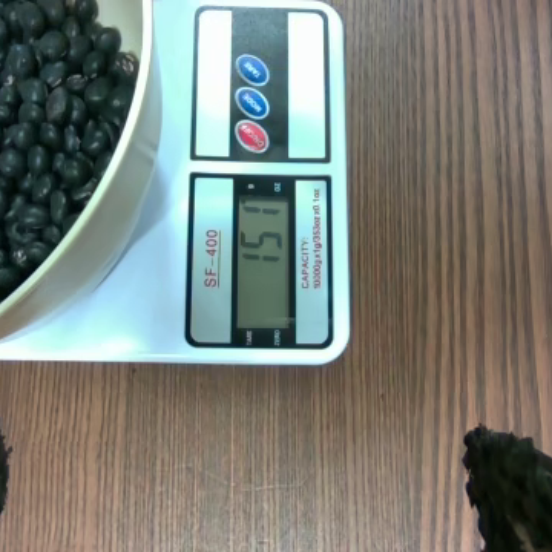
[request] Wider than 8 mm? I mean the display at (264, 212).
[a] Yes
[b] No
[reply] [a]
